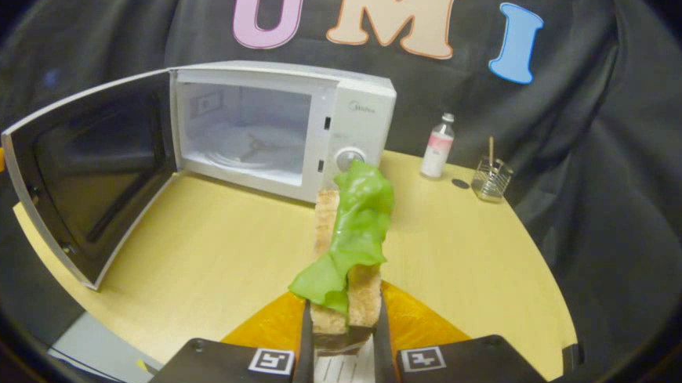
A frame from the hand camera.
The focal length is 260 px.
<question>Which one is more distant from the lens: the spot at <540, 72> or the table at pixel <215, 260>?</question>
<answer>spot at <540, 72></answer>
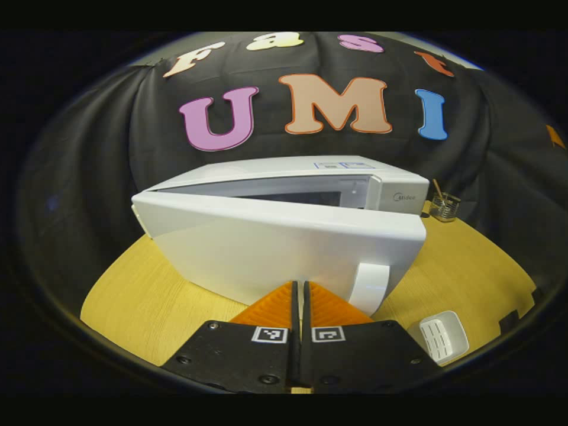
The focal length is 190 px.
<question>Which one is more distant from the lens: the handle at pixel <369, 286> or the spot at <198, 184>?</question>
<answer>spot at <198, 184></answer>
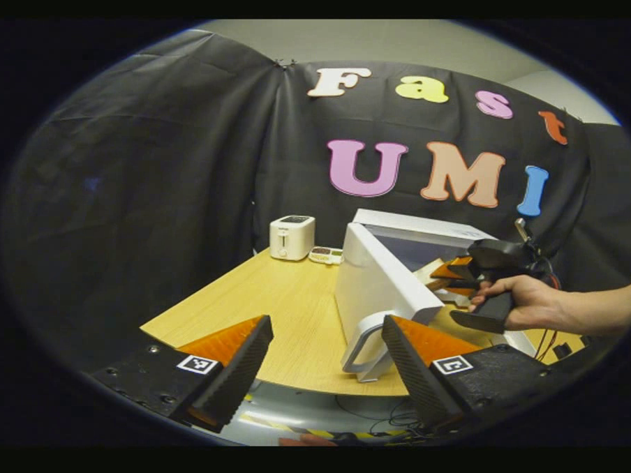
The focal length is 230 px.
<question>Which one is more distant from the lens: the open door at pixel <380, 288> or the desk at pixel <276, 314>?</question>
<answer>desk</answer>
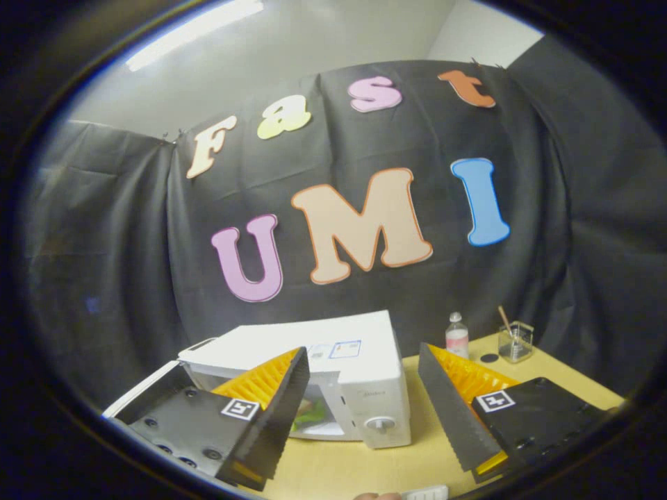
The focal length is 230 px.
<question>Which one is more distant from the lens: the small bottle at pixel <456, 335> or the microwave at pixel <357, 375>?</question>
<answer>small bottle</answer>
